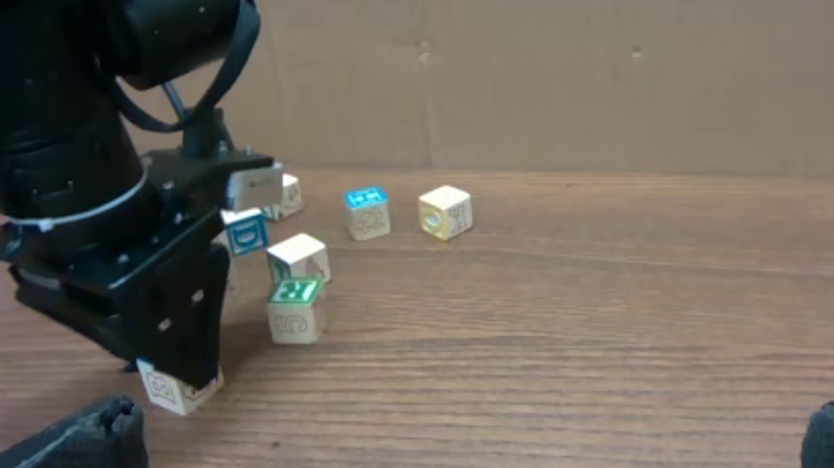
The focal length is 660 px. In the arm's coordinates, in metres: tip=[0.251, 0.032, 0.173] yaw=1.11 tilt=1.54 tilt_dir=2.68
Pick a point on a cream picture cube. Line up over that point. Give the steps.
Cream picture cube: at (173, 395)
Where the gripper would land: below the image
Error right in the image ~ -0.181 m
Error up in the image ~ 0.201 m
Image right, in the arm's axes = (cos(yaw), sin(yaw)) = (cos(1.11), sin(1.11)) = (0.445, 0.896)
Image up, in the arm's axes = (-sin(yaw), cos(yaw)) = (-0.896, 0.445)
Move = error right * image right + error up * image up = -0.181 * (0.445, 0.896) + 0.201 * (-0.896, 0.445) = (-0.261, -0.073) m
Goal = tip + move = (0.251, 0.032) + (-0.261, -0.073) = (-0.010, -0.041) m
Distance to move = sqrt((-0.261)**2 + (-0.073)**2) = 0.271 m
Already lined up (within 0.02 m)? 0.271 >= 0.02, so no
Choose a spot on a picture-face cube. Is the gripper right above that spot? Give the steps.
Picture-face cube: at (295, 298)
Where the gripper would land: below the image
Error right in the image ~ -0.128 m
Error up in the image ~ 0.265 m
Image right, in the arm's axes = (cos(yaw), sin(yaw)) = (cos(1.11), sin(1.11)) = (0.445, 0.896)
Image up, in the arm's axes = (-sin(yaw), cos(yaw)) = (-0.896, 0.445)
Move = error right * image right + error up * image up = -0.128 * (0.445, 0.896) + 0.265 * (-0.896, 0.445) = (-0.294, 0.003) m
Goal = tip + move = (0.251, 0.032) + (-0.294, 0.003) = (-0.043, 0.035) m
Distance to move = sqrt((-0.294)**2 + 0.003**2) = 0.294 m
Lined up (within 0.02 m)? 0.294 >= 0.02, so no
